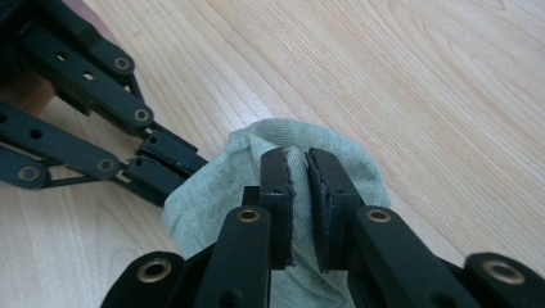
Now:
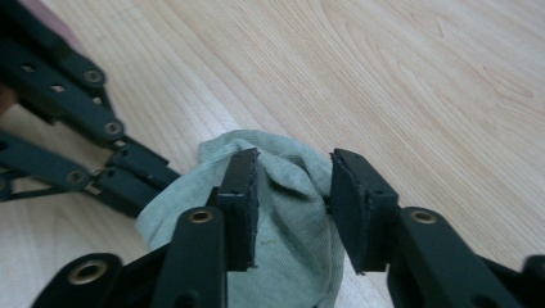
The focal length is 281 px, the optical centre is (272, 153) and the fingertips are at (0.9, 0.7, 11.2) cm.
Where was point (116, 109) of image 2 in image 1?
[145, 97]
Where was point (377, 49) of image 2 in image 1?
[424, 29]
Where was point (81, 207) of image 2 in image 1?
[118, 194]
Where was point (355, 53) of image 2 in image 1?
[399, 34]
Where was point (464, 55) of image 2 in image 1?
[532, 30]
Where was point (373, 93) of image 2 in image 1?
[420, 77]
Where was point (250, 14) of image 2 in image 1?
[283, 0]
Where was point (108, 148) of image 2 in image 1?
[138, 136]
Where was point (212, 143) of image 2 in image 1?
[241, 132]
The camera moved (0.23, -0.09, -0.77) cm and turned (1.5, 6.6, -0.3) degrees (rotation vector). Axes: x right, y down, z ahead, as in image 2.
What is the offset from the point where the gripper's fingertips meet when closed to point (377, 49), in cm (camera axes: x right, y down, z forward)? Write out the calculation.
In image 1: (424, 29)
Lens distortion: small
Corrected for the turn = (424, 29) rotated by (-1.5, -6.6, 0.3) degrees = (384, 45)
Parallax in x = 384 - 377 = 7 px, too small to triangulate
Depth by eye: about 20.8 cm
Right of the camera: about 7.9 cm
Down from the camera: about -7.8 cm
From the fingertips = (right, down, depth) - fingertips = (7.9, -7.8, 20.8) - (0.9, 0.7, 11.2) = (7.0, -8.5, 9.6) cm
Between the fingers? no
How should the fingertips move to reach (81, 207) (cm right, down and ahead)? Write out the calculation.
In image 1: (118, 194)
Lens distortion: small
Corrected for the turn = (118, 194) rotated by (-1.5, -6.6, 0.3) degrees = (72, 204)
Parallax in x = 72 - 81 = -9 px, too small to triangulate
Depth by eye: about 15.1 cm
Right of the camera = (x - centre x) * depth / focal length = (81 - 272) * 15.1 / 281 = -10.3 cm
Down from the camera = (y - centre y) * depth / focal length = (207 - 153) * 15.1 / 281 = 2.9 cm
From the fingertips = (right, down, depth) - fingertips = (-10.3, 2.9, 15.1) - (0.9, 0.7, 11.2) = (-11.2, 2.2, 3.9) cm
Between the fingers? no
